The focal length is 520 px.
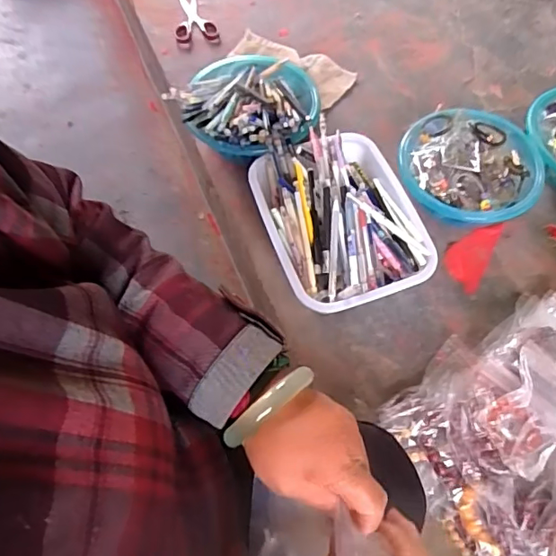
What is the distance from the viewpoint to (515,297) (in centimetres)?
76.5

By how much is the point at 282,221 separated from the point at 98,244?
39.1cm

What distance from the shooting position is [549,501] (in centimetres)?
58.1

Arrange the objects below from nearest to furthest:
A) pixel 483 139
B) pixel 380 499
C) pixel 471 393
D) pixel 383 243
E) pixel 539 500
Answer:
pixel 380 499 < pixel 539 500 < pixel 471 393 < pixel 383 243 < pixel 483 139

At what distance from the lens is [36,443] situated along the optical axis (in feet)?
0.759

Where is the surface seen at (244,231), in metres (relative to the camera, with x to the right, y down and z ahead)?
(-0.048, -0.074, 0.835)

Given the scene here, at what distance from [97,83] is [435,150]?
2.785 feet

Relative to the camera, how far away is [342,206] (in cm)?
72.1

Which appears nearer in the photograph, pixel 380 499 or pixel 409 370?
pixel 380 499

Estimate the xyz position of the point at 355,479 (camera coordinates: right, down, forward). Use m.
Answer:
(0.050, 0.127, 0.328)

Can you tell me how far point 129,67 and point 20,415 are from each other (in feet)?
4.266

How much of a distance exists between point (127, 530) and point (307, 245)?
20.35 inches

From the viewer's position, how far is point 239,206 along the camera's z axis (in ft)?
2.824

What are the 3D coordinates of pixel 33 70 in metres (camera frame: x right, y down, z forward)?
(-0.588, -0.507, 1.340)

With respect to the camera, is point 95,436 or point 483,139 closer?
point 95,436

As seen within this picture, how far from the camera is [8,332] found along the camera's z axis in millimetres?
240

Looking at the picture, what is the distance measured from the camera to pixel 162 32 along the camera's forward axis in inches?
43.32

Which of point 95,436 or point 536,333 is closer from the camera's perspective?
point 95,436

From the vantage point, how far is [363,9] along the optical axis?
3.639ft

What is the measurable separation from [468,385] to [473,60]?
2.229ft

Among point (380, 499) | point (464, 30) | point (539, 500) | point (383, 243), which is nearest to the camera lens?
point (380, 499)

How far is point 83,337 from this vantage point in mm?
277

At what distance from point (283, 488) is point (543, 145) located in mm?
731
